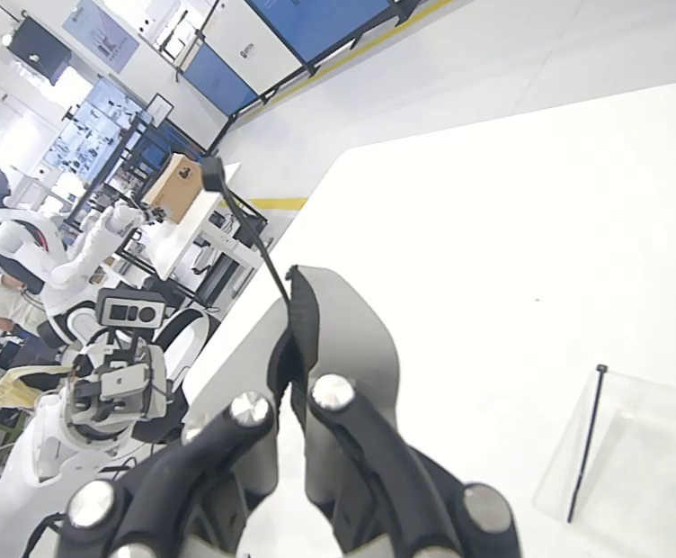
Depth comparison of point 262,436 and point 532,15: the farther is point 532,15.
Between point 253,34 and point 616,68, the one that comes first in depth is point 616,68.
Point 360,139 is at a depth of two hundred fifty-seven centimetres.
The picture puts point 277,157 at a depth of three hundred fifty-six centimetres.
The real-world distance between point 360,139 and point 262,436 is approximately two hundred sixty-five centimetres.
The distance between the lens and point 318,151 is two hundred ninety-five centimetres.
